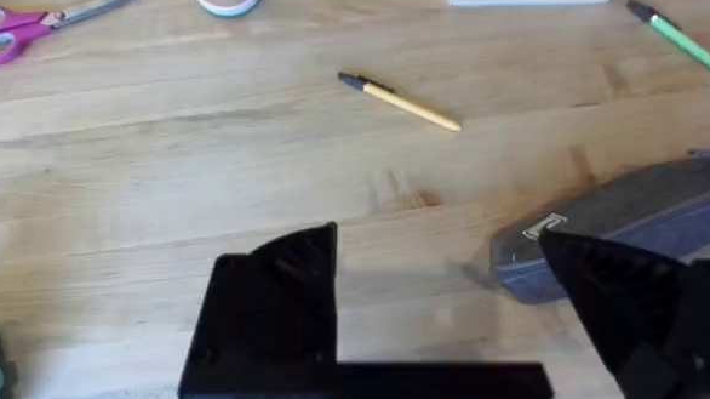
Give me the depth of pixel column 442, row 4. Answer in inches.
It's 20.8in away.
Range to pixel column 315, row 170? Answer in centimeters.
About 47.3cm from the camera.
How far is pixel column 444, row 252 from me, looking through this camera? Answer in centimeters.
Approximately 45.4cm.
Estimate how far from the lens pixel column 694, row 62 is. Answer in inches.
Roughly 20.2in.
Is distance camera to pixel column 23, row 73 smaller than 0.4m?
no
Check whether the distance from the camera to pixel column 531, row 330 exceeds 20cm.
yes
